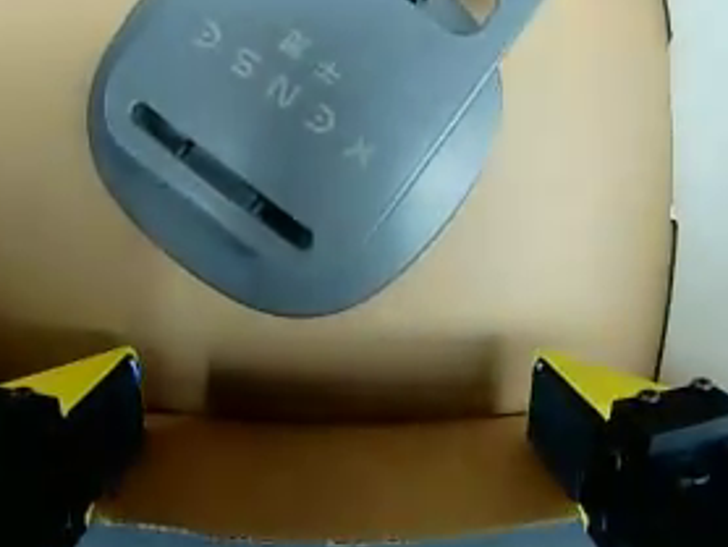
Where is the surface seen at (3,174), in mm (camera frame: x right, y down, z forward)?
(-83, -19, 106)

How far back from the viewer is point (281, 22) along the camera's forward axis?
0.084 meters

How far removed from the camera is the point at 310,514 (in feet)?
0.310

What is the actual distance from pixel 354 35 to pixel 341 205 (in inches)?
1.12

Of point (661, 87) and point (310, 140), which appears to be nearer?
point (310, 140)

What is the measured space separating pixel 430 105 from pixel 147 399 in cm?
9.0

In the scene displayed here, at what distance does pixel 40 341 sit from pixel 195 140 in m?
0.069

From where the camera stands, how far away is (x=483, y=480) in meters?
0.102

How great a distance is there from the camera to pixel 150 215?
105 mm

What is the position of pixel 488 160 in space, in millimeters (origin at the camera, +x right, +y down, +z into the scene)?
(26, -23, 112)

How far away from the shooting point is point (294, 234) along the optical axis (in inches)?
3.69

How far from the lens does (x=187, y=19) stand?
0.270 feet

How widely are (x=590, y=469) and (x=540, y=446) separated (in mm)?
21

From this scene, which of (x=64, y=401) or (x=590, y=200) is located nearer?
(x=64, y=401)

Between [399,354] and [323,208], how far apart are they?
4.4 cm

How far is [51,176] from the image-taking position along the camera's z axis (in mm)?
108

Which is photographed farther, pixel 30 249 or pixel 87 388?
pixel 30 249

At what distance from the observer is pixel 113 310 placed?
0.115 metres

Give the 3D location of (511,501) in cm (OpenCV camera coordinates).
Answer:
(2.7, 4.4, 9.5)

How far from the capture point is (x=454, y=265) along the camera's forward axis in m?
0.117

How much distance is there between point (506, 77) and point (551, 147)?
0.018m
